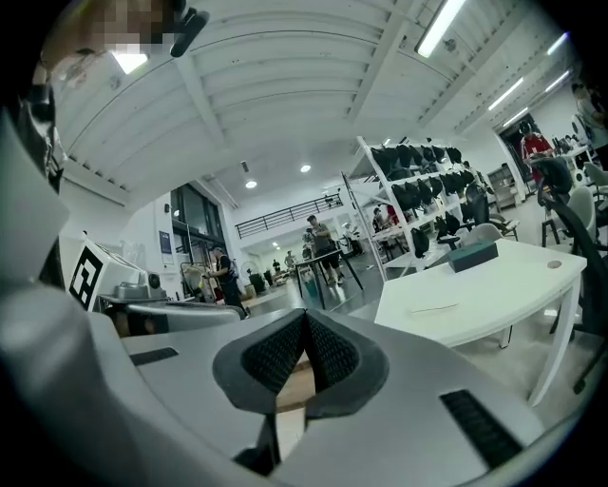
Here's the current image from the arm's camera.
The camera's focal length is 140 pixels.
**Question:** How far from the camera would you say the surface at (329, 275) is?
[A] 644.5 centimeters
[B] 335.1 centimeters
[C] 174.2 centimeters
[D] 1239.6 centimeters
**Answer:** B

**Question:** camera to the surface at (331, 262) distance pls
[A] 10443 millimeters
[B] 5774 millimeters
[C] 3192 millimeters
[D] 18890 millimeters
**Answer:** C

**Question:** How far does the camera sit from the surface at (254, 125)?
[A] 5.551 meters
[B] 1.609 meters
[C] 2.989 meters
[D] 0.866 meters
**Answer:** B

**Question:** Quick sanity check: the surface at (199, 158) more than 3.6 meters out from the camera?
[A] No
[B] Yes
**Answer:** A

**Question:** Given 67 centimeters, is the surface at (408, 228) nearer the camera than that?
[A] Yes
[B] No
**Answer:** B

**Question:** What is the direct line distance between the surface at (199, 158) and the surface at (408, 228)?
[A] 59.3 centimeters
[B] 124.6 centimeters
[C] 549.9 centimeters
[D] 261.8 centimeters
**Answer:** D

